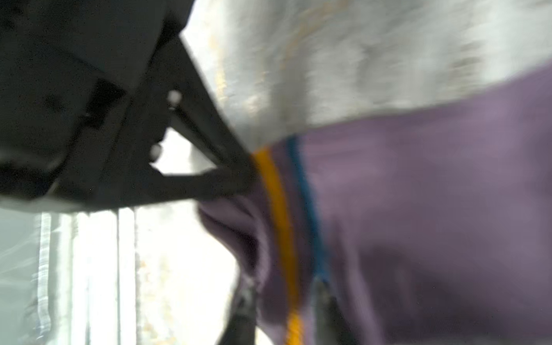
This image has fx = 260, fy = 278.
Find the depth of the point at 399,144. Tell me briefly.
131 millimetres, roughly.
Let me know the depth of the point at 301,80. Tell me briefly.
The depth is 155 millimetres.
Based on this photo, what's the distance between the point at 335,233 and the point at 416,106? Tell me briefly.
My estimate is 74 millimetres.
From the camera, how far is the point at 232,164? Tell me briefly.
Somewhere near 135 millimetres.
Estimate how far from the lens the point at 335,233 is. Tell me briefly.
About 139 millimetres from the camera.
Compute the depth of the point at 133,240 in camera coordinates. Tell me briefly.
193 millimetres or so.
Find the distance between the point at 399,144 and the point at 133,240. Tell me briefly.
~183 millimetres
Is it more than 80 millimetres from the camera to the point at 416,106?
yes
